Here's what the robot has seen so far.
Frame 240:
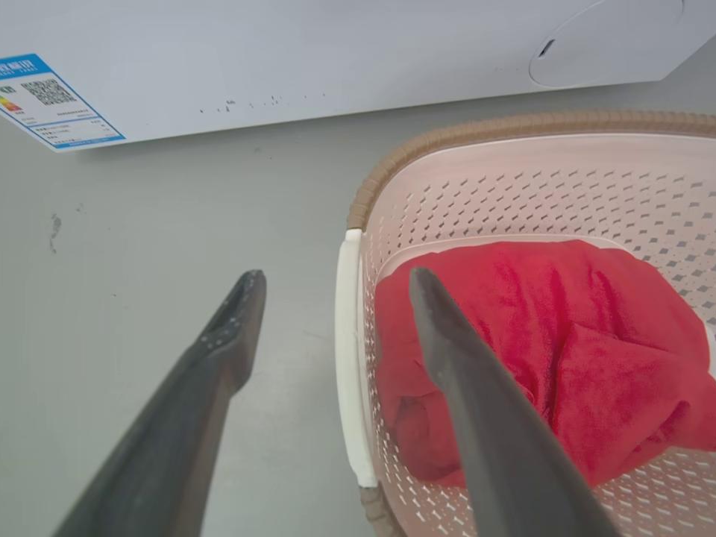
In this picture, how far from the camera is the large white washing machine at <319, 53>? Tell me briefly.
It's about 29.0 centimetres away.
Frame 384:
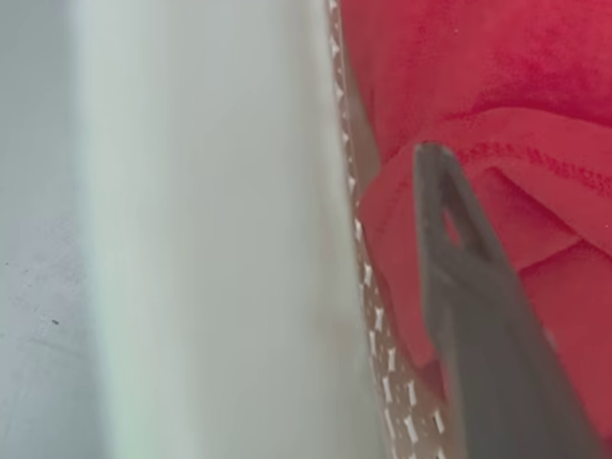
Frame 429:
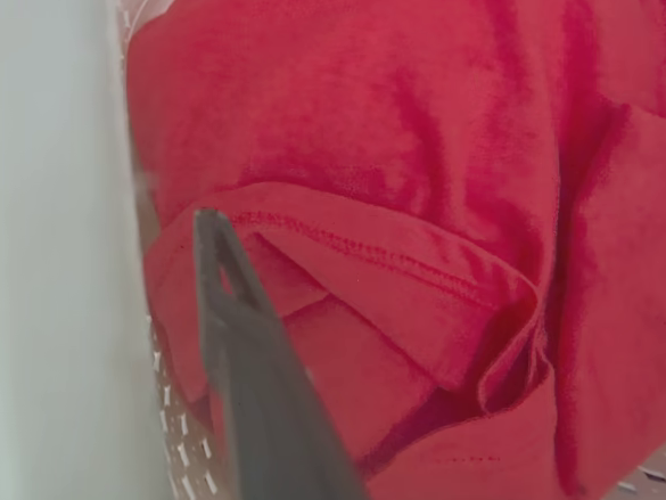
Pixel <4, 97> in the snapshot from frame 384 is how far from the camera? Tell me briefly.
Approximately 36.5 centimetres.
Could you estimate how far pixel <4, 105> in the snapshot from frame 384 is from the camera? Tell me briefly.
Approximately 36.6 centimetres.
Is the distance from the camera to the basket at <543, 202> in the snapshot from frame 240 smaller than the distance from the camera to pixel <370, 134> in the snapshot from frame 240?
Yes
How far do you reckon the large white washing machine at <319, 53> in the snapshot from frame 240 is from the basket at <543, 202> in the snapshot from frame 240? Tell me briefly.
Close to 22.1 centimetres.
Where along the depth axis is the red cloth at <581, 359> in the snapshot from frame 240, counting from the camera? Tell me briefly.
It's about 27.7 centimetres away.
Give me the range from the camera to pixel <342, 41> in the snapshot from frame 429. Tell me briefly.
22.0 centimetres, roughly.
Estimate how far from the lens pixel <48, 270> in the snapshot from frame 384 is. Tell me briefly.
I'd estimate 37.9 centimetres.
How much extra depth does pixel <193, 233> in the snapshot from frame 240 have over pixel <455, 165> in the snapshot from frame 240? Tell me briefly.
Roughly 13.1 centimetres.
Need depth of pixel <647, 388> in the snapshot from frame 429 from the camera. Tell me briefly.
24.2 centimetres.
